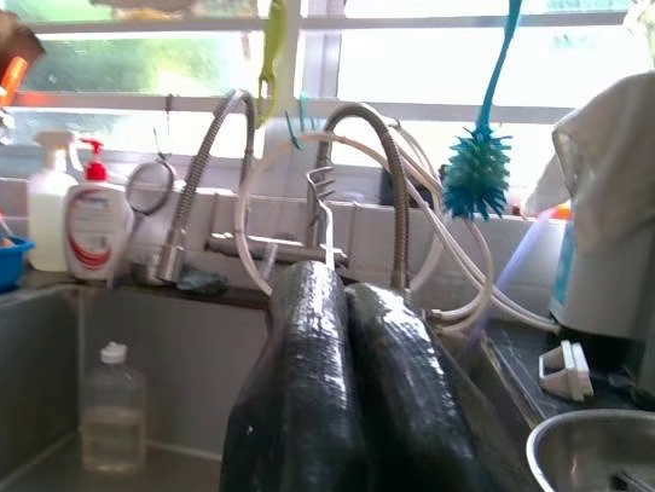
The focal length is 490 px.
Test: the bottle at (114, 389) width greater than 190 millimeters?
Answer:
No.
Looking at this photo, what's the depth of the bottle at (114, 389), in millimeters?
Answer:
612 millimeters.
